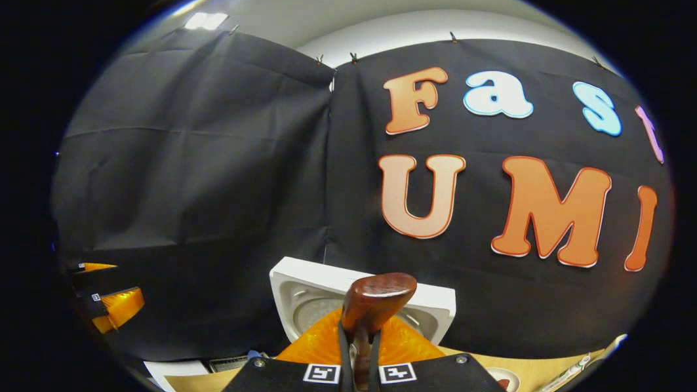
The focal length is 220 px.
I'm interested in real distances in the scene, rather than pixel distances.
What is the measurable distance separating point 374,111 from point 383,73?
0.230m

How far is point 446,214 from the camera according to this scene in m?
0.613

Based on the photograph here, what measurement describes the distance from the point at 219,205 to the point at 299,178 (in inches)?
16.06

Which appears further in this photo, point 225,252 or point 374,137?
point 374,137

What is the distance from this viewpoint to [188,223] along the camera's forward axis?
599 mm

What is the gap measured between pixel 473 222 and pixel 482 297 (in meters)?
0.285

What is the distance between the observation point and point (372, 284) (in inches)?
3.35

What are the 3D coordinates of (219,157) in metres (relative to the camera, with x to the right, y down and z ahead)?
(-0.498, -0.179, 0.699)

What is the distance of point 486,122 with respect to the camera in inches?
20.42

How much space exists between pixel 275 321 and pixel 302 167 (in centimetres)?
88.5

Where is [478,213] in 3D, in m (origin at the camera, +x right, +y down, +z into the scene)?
(0.386, 0.051, 0.538)

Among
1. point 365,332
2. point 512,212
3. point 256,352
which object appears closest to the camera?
point 365,332

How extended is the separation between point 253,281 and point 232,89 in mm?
969

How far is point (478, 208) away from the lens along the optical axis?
54.1 cm

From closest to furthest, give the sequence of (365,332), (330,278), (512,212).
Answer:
(365,332) < (330,278) < (512,212)

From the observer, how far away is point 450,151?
0.613m

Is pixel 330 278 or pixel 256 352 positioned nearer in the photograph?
pixel 330 278

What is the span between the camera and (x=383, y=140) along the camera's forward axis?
81.2 cm

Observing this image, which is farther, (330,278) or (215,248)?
(215,248)

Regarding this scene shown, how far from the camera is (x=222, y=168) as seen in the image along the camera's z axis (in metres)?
0.710

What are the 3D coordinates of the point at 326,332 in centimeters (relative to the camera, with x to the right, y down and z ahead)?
(-1.4, 8.7, 9.5)

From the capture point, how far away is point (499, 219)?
0.493 meters

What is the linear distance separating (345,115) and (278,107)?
339mm
